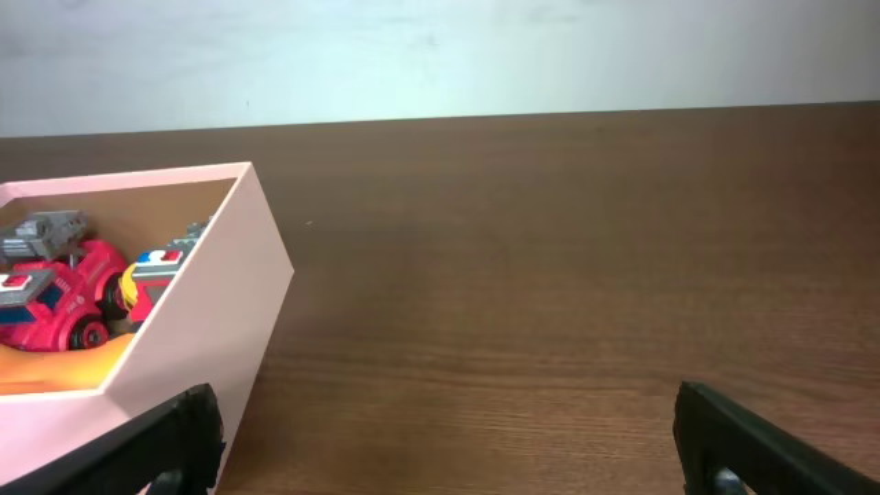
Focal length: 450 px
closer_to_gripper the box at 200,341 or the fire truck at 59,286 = The box
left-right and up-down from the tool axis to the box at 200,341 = Left: 12.5 cm, down: 7.2 cm
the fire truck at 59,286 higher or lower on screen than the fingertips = Higher
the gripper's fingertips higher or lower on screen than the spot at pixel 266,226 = Lower
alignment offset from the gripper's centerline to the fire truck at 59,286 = Left: 23.9 cm, down: 6.8 cm
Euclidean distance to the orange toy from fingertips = 26.9 cm
